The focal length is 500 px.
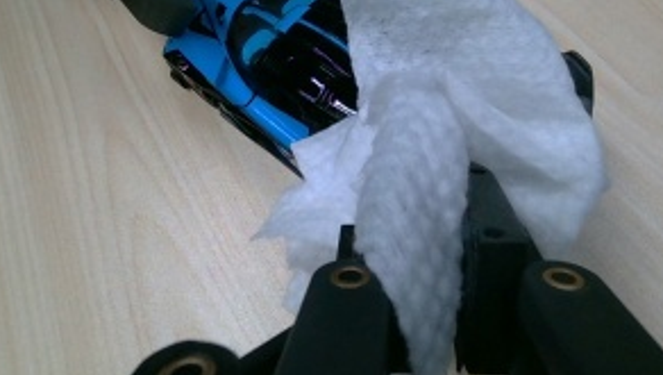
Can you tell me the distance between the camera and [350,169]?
10.2cm

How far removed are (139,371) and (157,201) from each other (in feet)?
0.399

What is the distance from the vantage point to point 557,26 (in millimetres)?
166

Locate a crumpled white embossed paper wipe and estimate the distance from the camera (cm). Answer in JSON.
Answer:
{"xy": [443, 137], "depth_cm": 8.6}

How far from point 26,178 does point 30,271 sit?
0.123 ft

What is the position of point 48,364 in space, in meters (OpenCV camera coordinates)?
(-0.084, 0.053, 0.158)

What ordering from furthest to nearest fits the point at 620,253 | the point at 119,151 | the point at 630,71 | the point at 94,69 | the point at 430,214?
1. the point at 94,69
2. the point at 119,151
3. the point at 630,71
4. the point at 620,253
5. the point at 430,214

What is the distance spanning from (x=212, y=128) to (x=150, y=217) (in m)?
0.037

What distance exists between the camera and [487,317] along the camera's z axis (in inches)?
2.94

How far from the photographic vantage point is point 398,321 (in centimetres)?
7.1

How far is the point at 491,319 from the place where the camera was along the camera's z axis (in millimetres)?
75

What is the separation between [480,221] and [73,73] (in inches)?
7.49

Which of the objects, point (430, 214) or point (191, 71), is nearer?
point (430, 214)

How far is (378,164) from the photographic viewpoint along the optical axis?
86mm

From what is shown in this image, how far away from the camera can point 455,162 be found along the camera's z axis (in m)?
0.085

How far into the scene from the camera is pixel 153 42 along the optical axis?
0.677 ft

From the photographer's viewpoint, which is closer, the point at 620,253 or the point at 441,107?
the point at 441,107

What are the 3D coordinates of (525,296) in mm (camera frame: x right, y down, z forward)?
(26, 15, 65)
